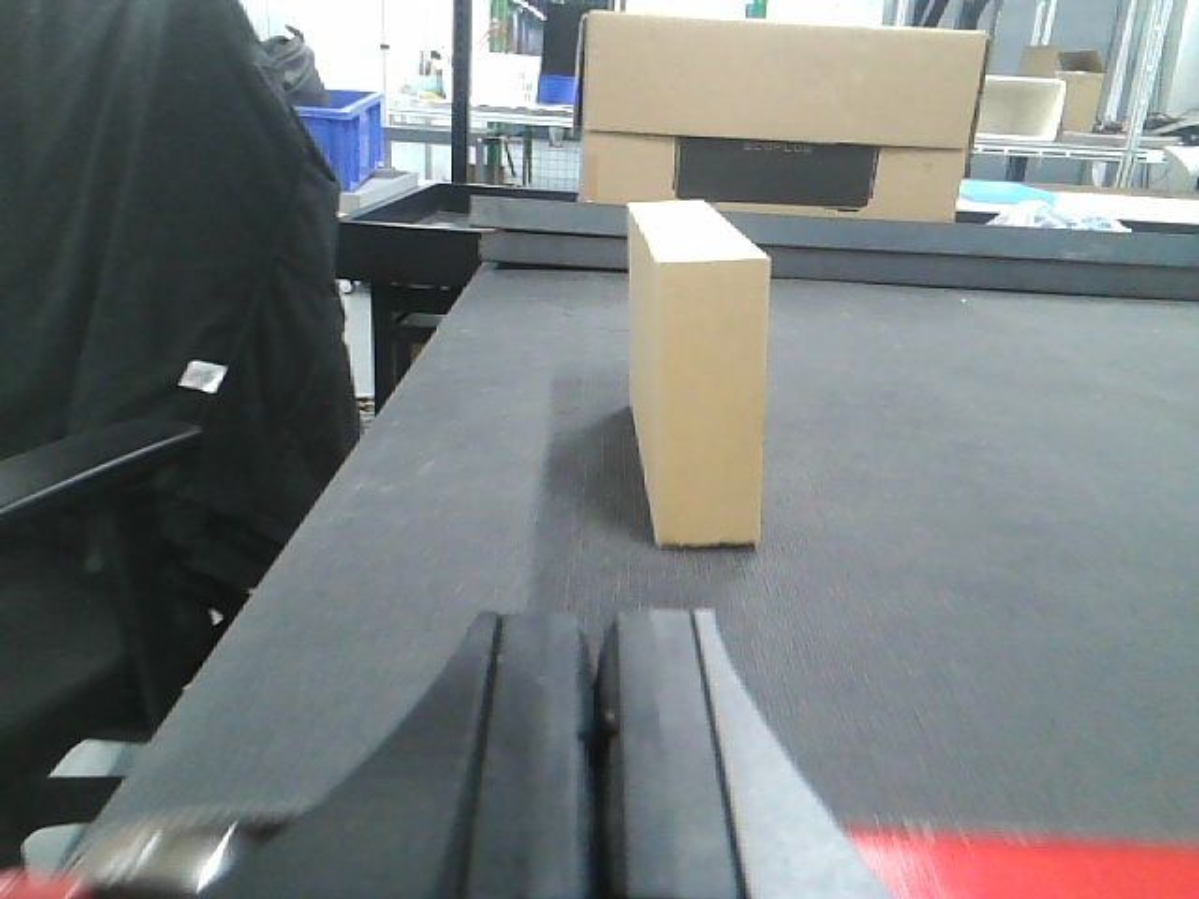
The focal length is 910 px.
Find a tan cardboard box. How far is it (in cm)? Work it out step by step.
Position in the image: (769, 117)
Endpoints: (581, 107), (972, 127)
Size in the image = √((972 − 581)² + (127 − 107)²) = 392 px
Physical size ≈ 46.9 cm
Depth = focal length × physical size ÷ size in the image = 910 × 46.9 ÷ 392 = 108.9 cm
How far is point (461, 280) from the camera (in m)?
1.564
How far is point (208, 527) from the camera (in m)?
1.010
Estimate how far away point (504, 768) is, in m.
0.079
